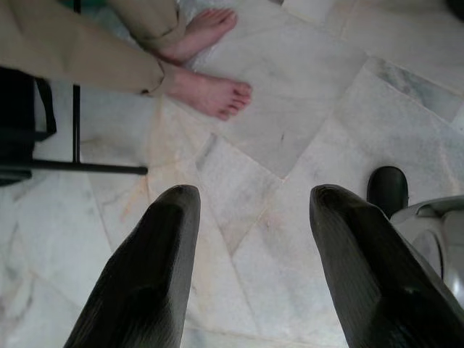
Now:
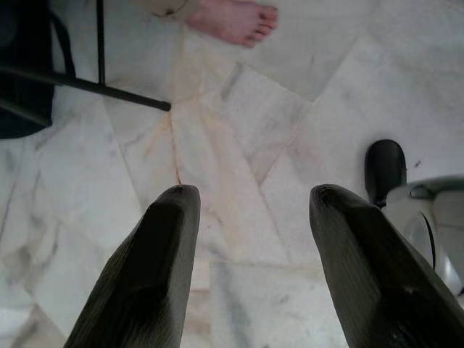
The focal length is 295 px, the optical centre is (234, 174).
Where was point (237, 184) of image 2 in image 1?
[210, 252]
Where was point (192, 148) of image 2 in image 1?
hidden
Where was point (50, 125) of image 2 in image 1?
[29, 177]
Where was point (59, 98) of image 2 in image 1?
[39, 151]
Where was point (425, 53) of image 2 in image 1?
[387, 140]
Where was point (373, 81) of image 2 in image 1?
[340, 163]
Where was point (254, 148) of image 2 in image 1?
[227, 219]
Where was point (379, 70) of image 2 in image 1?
[345, 153]
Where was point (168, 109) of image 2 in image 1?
[145, 173]
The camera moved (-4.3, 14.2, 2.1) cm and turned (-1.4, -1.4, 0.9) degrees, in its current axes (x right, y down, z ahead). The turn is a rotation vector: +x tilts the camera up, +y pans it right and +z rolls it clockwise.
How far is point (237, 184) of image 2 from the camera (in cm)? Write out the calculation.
Match in image 1: (210, 252)
Lens distortion: small
With the camera's turn undone = (210, 252) rotated by (1.4, 1.4, -0.9) degrees = (219, 245)
Shift in y = 245 - 184 = 61 px
Pixels from centre = 245 - 174 = 71 px
Depth = (focal length · move down - pixels from centre · move ahead) / shift = (295 · 14.2 - 71 · 2.1) / 61 = (4189 - 149.1) / 61 = 4039.9 / 61 = 66.2 cm
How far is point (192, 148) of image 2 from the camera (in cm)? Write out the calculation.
Match in image 1: hidden, so can't triangulate
Depth by eye ≈ 69.5 cm
